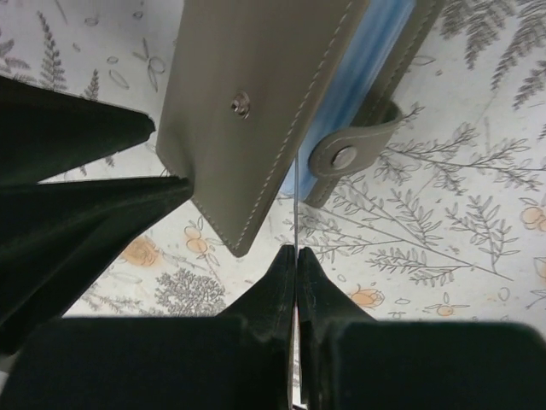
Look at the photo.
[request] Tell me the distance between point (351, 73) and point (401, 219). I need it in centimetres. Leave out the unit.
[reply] 8.1
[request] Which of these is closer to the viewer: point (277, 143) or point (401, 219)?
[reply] point (277, 143)
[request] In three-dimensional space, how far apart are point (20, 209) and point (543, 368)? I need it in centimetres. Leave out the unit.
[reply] 10.6
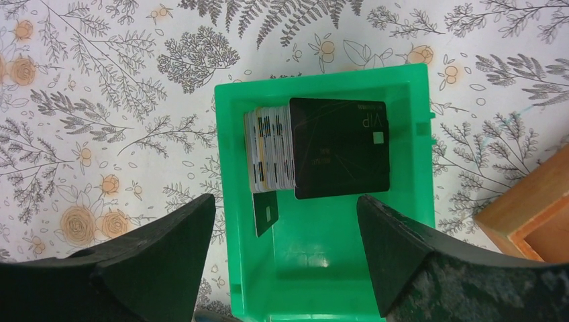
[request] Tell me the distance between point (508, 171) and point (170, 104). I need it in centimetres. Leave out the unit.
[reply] 28.5
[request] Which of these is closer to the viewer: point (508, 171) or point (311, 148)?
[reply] point (311, 148)
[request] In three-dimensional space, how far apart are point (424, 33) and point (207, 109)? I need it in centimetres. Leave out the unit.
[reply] 18.8
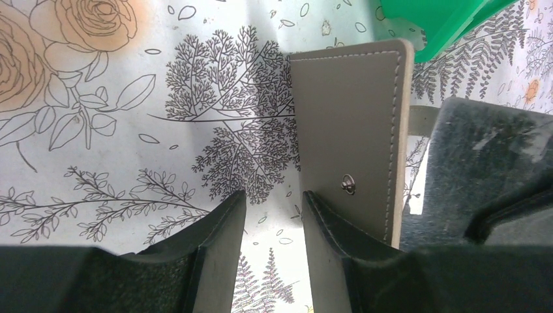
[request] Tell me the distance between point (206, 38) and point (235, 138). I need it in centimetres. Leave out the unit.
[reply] 4.9
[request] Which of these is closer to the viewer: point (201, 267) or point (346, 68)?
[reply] point (201, 267)
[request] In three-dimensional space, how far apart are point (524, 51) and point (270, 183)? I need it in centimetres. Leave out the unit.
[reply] 26.4
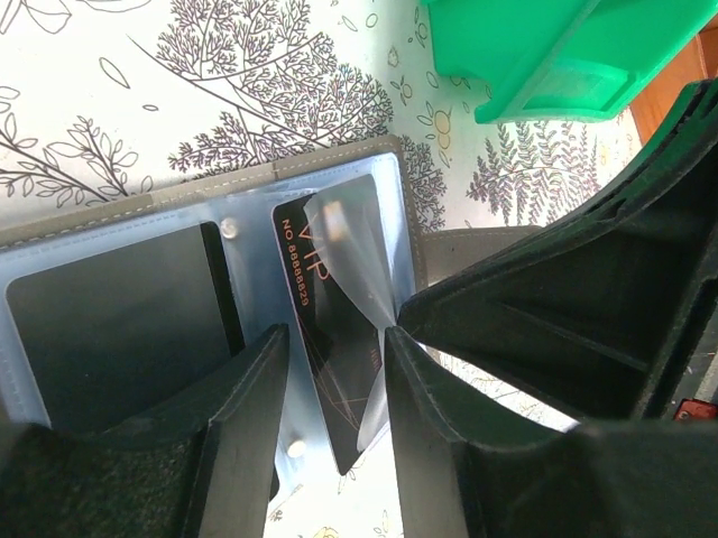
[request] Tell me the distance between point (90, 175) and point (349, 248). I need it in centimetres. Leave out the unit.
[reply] 7.9
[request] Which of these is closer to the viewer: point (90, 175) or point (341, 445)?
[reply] point (90, 175)
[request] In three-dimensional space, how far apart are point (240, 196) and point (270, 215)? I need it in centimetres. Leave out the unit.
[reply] 1.0
